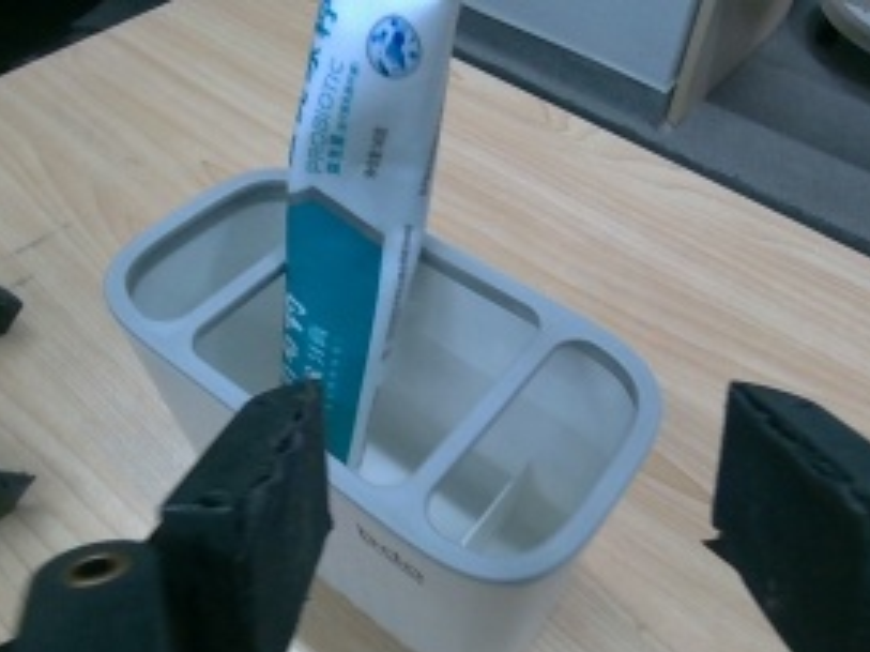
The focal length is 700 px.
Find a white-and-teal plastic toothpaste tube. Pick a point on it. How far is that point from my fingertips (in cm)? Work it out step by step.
Where the fingertips would meet: pixel (519, 425), depth ≈ 11.2 cm
White-and-teal plastic toothpaste tube: pixel (367, 120), depth ≈ 16.4 cm
Forward = object depth − fingertip depth = 16.4 − 11.2 = 5.2 cm
Right of the fingertips ≈ -3.2 cm
Down from the fingertips ≈ -6.9 cm
Distance = √(forward² + right² + down²) = √(5.2² + (-3.2)² + (-6.9)²) = 9.2 cm
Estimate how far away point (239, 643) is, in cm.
6.9
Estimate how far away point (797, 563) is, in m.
0.079
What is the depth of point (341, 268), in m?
0.192
